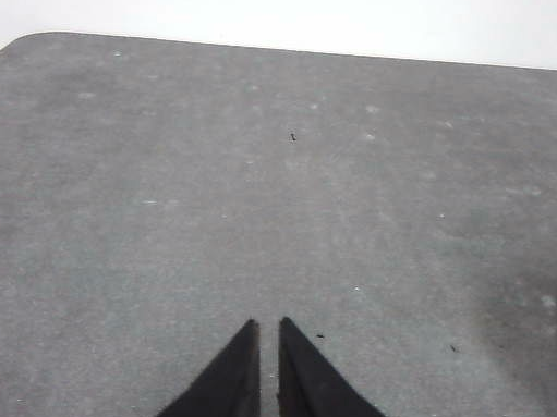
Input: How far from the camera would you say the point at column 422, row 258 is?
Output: 0.335 m.
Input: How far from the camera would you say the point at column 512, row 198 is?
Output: 0.413 m.
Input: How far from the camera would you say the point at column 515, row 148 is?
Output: 0.498 m.
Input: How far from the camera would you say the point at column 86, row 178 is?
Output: 0.379 m.
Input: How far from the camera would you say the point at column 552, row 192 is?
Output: 0.429 m.
